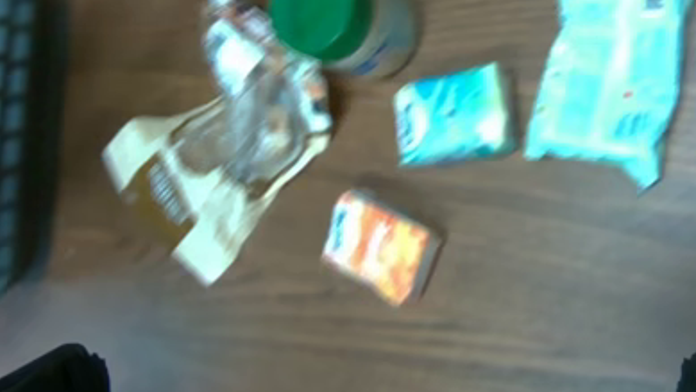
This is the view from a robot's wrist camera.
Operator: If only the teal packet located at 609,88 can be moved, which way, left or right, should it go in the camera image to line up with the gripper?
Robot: left
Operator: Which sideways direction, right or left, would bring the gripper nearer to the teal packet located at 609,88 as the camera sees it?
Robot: right
